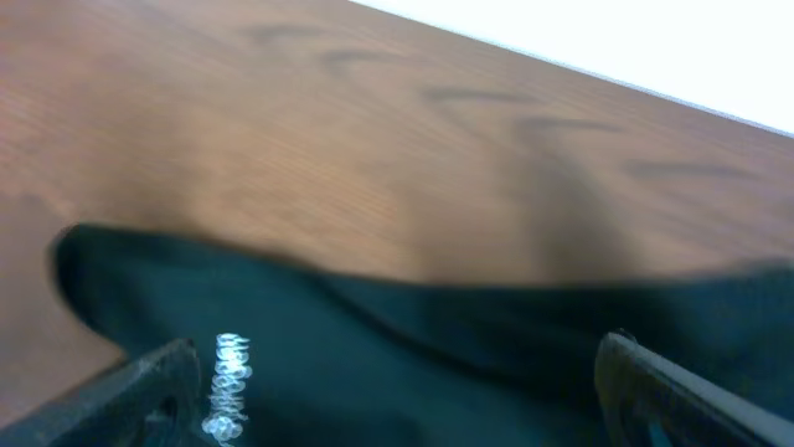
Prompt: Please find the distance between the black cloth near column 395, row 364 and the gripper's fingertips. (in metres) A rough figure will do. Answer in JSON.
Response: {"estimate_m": 0.19}

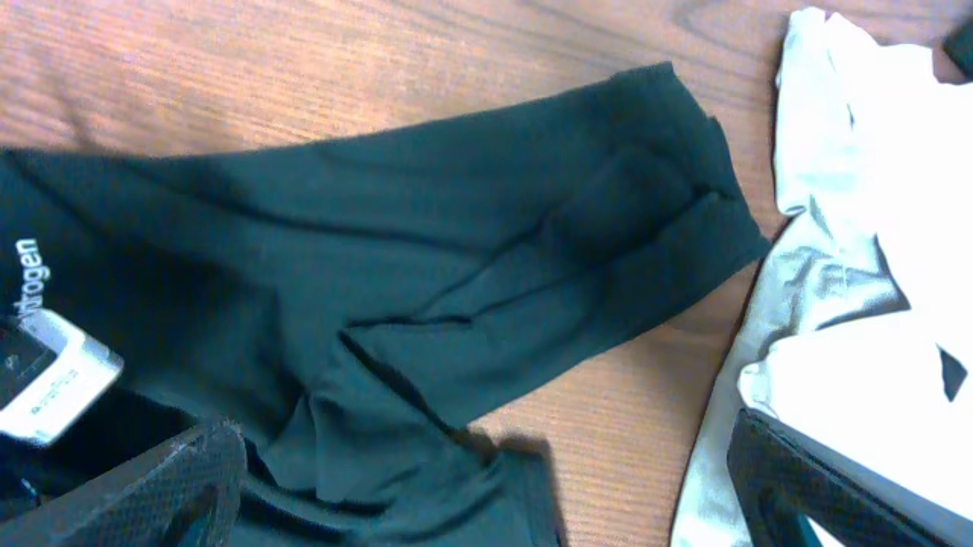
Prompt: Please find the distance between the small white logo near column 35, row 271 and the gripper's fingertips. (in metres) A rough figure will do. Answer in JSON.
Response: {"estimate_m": 0.32}

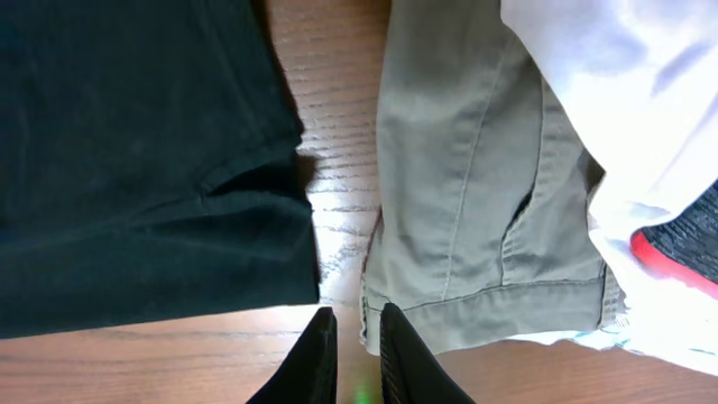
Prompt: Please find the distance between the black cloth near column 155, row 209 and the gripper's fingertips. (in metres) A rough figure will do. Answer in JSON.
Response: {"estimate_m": 0.14}

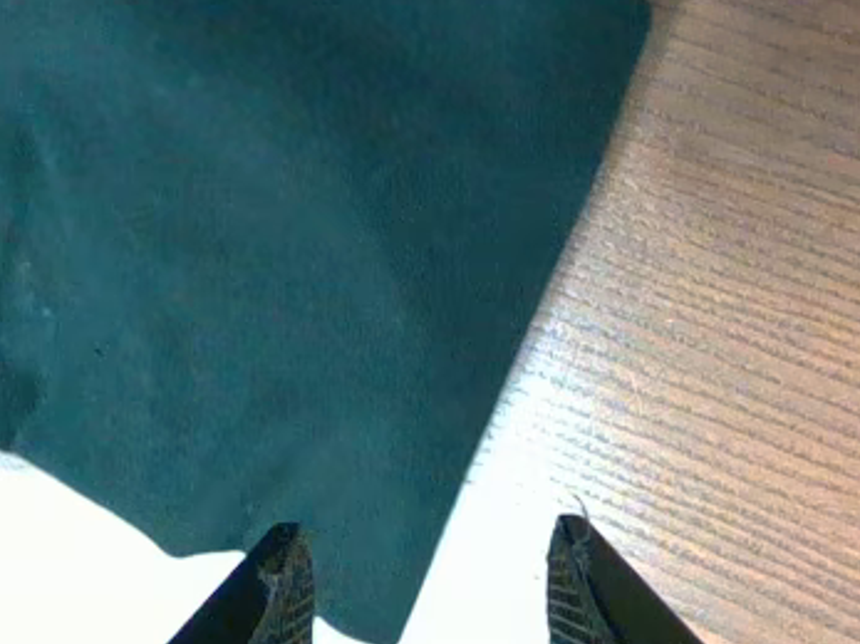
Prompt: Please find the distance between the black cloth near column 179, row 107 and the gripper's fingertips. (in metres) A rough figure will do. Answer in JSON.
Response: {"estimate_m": 0.15}

